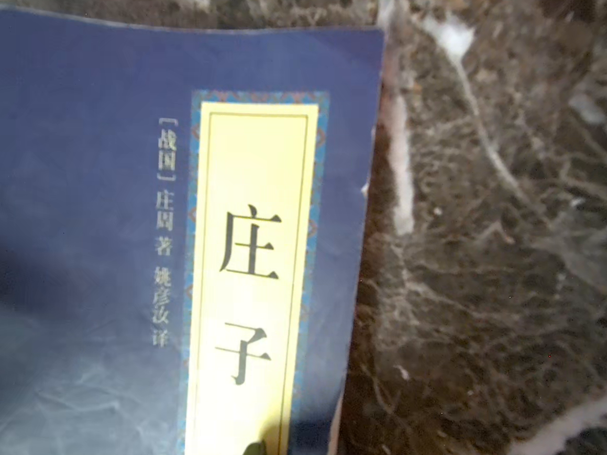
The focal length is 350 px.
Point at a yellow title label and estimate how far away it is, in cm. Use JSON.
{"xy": [256, 140], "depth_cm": 8.4}
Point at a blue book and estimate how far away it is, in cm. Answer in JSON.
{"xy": [103, 188], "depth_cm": 9.0}
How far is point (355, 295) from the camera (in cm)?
9.2
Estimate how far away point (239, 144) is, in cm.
8.5
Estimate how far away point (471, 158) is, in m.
0.079
